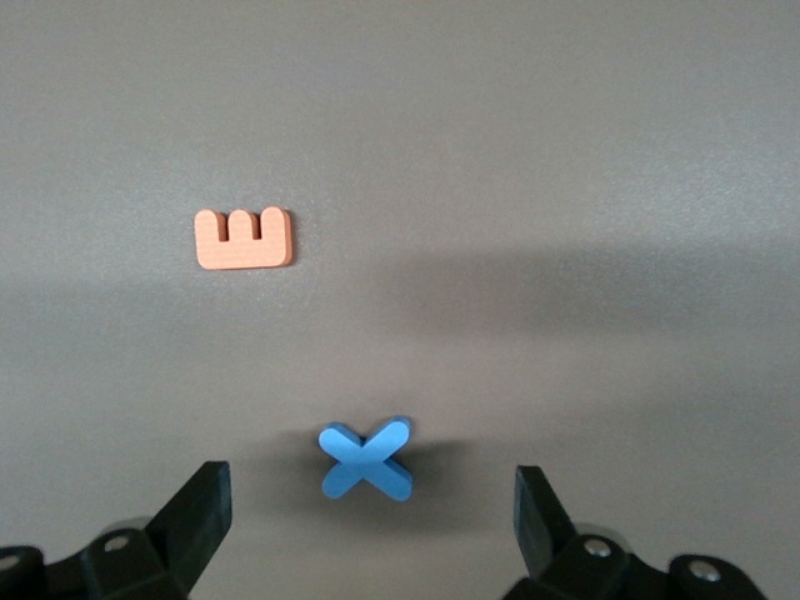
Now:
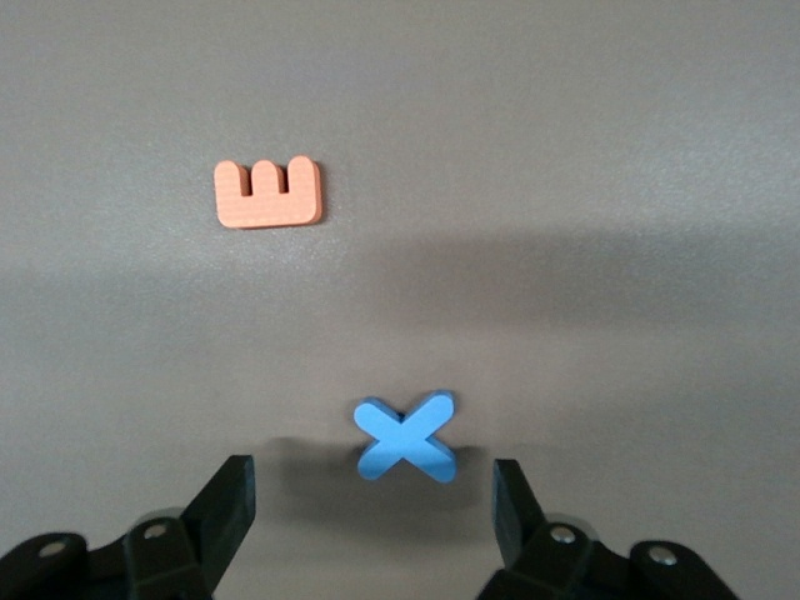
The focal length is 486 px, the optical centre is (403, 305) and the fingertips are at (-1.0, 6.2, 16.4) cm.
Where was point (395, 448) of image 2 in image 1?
[356, 470]
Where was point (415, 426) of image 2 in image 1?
[374, 450]
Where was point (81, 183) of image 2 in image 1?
[73, 225]
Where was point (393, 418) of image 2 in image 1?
[354, 442]
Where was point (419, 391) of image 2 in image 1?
[380, 417]
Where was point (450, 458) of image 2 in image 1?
[407, 479]
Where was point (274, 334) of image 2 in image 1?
[248, 364]
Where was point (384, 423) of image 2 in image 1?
[346, 446]
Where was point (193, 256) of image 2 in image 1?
[174, 293]
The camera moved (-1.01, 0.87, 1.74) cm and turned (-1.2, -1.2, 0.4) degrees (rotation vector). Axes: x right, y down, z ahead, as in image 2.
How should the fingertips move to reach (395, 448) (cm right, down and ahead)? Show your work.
In image 1: (356, 470)
Lens distortion: small
Without the rotation = (356, 470) rotated by (1.2, 1.2, -0.4) degrees = (368, 459)
Disparity in x = 368 - 395 = -27 px
Pixels from centre = 368 - 403 = -35 px
Depth = (focal length * move right - pixels from centre * move ahead) / disparity = (486 * (-1.01) - (-35) * 1.74) / (-27) = (-490.86 - (-60.9)) / (-27) = -429.96 / (-27) = 15.9 cm
Right of the camera = (x - centre x) * depth / focal length = (395 - 403) * 15.9 / 486 = -0.3 cm
Down from the camera = (y - centre y) * depth / focal length = (448 - 305) * 15.9 / 486 = 4.7 cm
Offset = (right, down, depth) - fingertips = (-0.3, 4.7, 15.9) - (-1.0, 6.2, 16.4) = (0.7, -1.5, -0.5) cm
If I closed now, would that point be between the fingertips? maybe
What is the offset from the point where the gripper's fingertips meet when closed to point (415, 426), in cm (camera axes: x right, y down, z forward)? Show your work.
In image 1: (374, 450)
Lens distortion: small
Without the rotation = (374, 450) rotated by (1.2, 1.2, -0.4) degrees = (385, 439)
Disparity in x = 385 - 415 = -30 px
Pixels from centre = 385 - 403 = -18 px
Depth = (focal length * move right - pixels from centre * move ahead) / disparity = (486 * (-1.01) - (-18) * 1.74) / (-30) = (-490.86 - (-31.32)) / (-30) = -459.54 / (-30) = 15.3 cm
Right of the camera = (x - centre x) * depth / focal length = (415 - 403) * 15.3 / 486 = 0.4 cm
Down from the camera = (y - centre y) * depth / focal length = (426 - 305) * 15.3 / 486 = 3.8 cm
Offset = (right, down, depth) - fingertips = (0.4, 3.8, 15.3) - (-1.0, 6.2, 16.4) = (1.4, -2.4, -1.1) cm
If I closed now, would that point be between the fingertips? no
